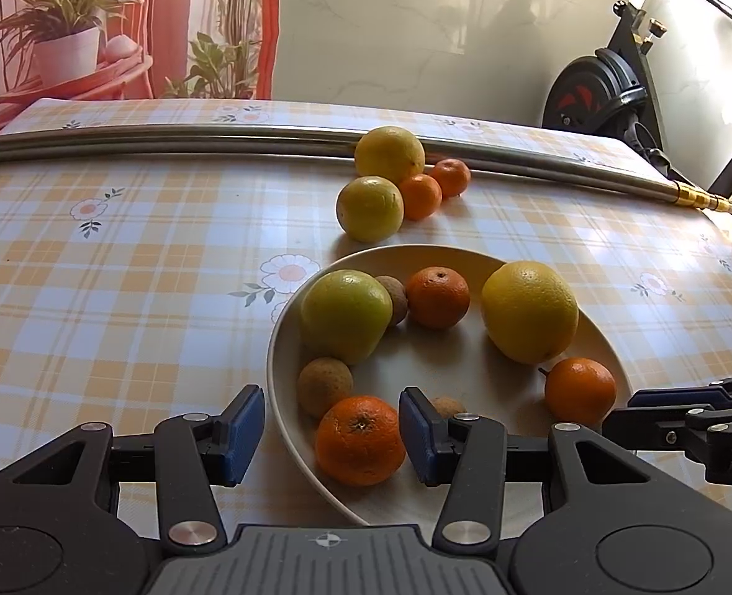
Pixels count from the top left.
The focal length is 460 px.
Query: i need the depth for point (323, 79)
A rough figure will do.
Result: 138 cm
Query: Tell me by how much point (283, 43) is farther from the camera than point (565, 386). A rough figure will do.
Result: 105 cm
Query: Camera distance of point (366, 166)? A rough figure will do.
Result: 37 cm
